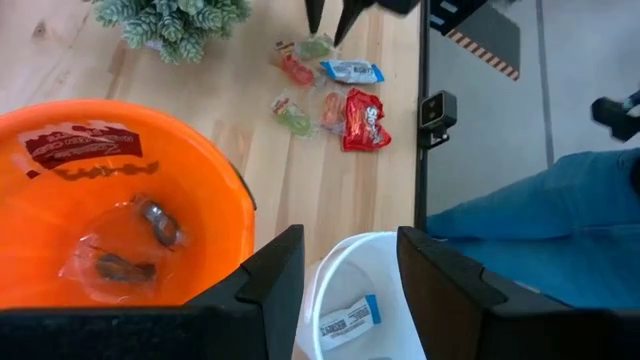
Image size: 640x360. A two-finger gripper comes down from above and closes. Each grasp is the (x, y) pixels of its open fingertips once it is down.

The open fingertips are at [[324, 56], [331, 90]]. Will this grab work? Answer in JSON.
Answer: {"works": true}

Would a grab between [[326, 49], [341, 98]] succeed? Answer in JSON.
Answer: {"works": false, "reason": "blocked"}

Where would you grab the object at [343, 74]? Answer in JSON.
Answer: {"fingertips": [[326, 51], [332, 95]]}

